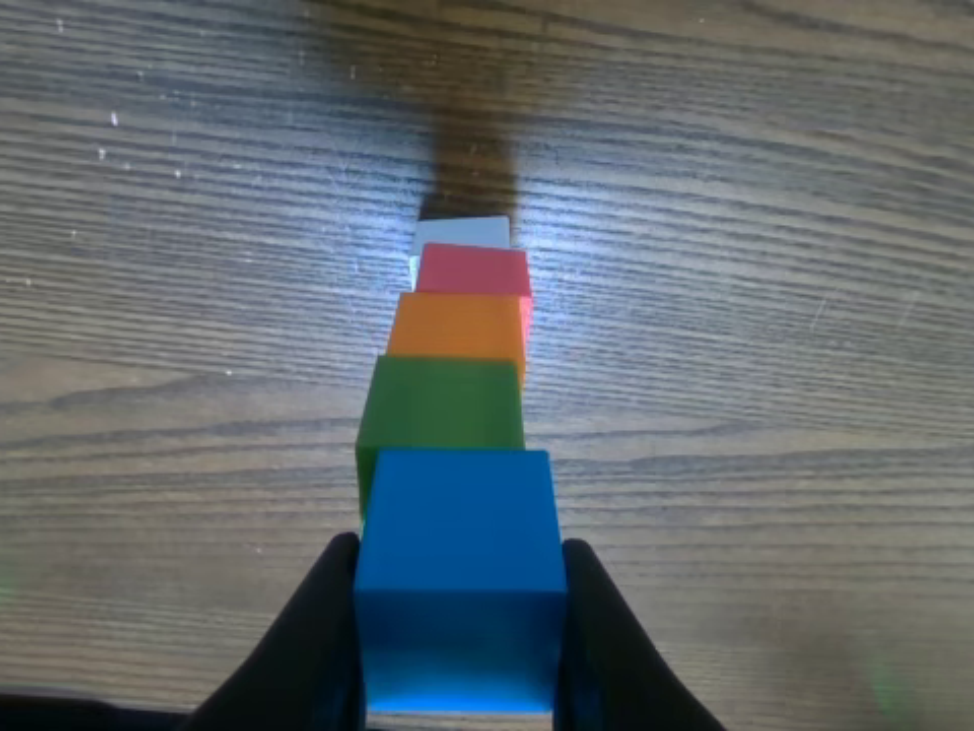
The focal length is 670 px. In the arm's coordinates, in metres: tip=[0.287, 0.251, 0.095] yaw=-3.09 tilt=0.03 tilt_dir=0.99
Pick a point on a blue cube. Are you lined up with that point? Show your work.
Blue cube: at (457, 589)
Spot straight below the gripper: (459, 576)
Error right in the picture ≈ 0.000 m
Error up in the picture ≈ 0.016 m
Picture right, in the arm's axes = (cos(yaw), sin(yaw)) = (cos(-3.09), sin(-3.09)) = (-0.999, -0.052)
Picture up, in the arm's axes = (-sin(yaw), cos(yaw)) = (0.052, -0.999)
Move = error right × picture right + error up × picture up = 0.000 × (-0.999, -0.052) + 0.016 × (0.052, -0.999) = (0.001, -0.016) m
Target = tip + move = (0.287, 0.251) + (0.001, -0.016) = (0.288, 0.235) m
Length of the move = √(0.001² + (-0.016)²) = 0.016 m
Lined up (within 0.02 m)? 0.016 < 0.02, so yes
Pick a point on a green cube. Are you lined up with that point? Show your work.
Green cube: at (441, 399)
Spot straight below the gripper: (459, 576)
Error right in the picture ≈ -0.004 m
Error up in the picture ≈ 0.017 m
Picture right, in the arm's axes = (cos(yaw), sin(yaw)) = (cos(-3.09), sin(-3.09)) = (-0.999, -0.052)
Picture up, in the arm's axes = (-sin(yaw), cos(yaw)) = (0.052, -0.999)
Move = error right × picture right + error up × picture up = -0.004 × (-0.999, -0.052) + 0.017 × (0.052, -0.999) = (0.005, -0.017) m
Target = tip + move = (0.287, 0.251) + (0.005, -0.017) = (0.292, 0.234) m
Length of the move = √(0.005² + (-0.017)²) = 0.018 m
Lined up (within 0.02 m)? 0.018 < 0.02, so yes
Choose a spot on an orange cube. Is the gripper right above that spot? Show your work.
Orange cube: at (449, 325)
Spot straight below the gripper: (459, 576)
Error right in the picture ≈ -0.004 m
Error up in the picture ≈ 0.020 m
Picture right, in the arm's axes = (cos(yaw), sin(yaw)) = (cos(-3.09), sin(-3.09)) = (-0.999, -0.052)
Picture up, in the arm's axes = (-sin(yaw), cos(yaw)) = (0.052, -0.999)
Move = error right × picture right + error up × picture up = -0.004 × (-0.999, -0.052) + 0.020 × (0.052, -0.999) = (0.005, -0.020) m
Target = tip + move = (0.287, 0.251) + (0.005, -0.020) = (0.292, 0.231) m
Length of the move = √(0.005² + (-0.020)²) = 0.021 m
Lined up (within 0.02 m)? 0.021 ≥ 0.02, so no
